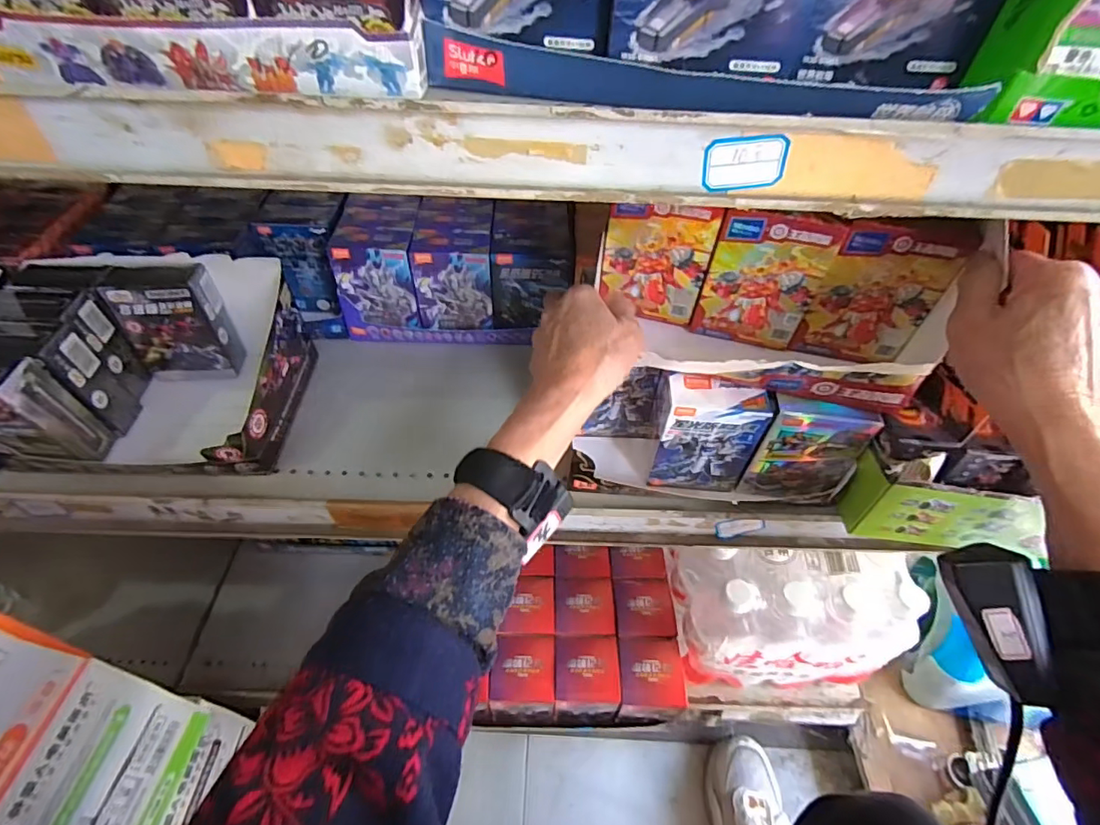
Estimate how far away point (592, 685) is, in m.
0.578
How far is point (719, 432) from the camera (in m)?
0.393
